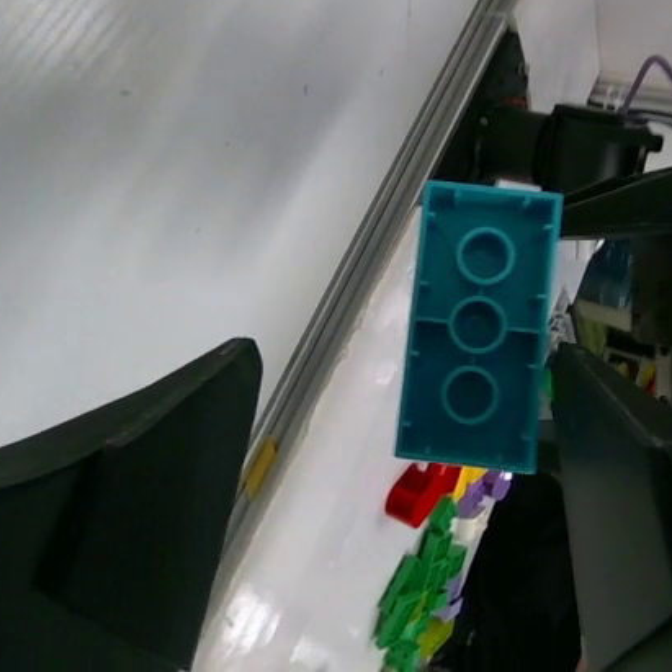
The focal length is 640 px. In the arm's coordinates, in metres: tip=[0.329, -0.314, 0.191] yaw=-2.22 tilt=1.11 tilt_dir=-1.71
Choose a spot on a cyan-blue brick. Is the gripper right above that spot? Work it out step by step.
Cyan-blue brick: pixel (478, 331)
Spot straight below the gripper: (394, 357)
Gap right in the image ≈ 0.013 m
Gap up in the image ≈ 0.005 m
Image right, in the arm's axes = (cos(yaw), sin(yaw)) = (cos(-2.22), sin(-2.22)) = (-0.605, -0.797)
Image up, in the arm's axes = (-sin(yaw), cos(yaw)) = (0.797, -0.605)
Move = gap right × image right + gap up × image up = 0.013 × (-0.605, -0.797) + 0.005 × (0.797, -0.605) = (-0.004, -0.013) m
New position = tip + move = (0.329, -0.314) + (-0.004, -0.013) = (0.325, -0.327) m
Length of the move = √((-0.004)² + (-0.013)²) = 0.014 m
Lined up (within 0.02 m)? 0.014 < 0.02, so yes
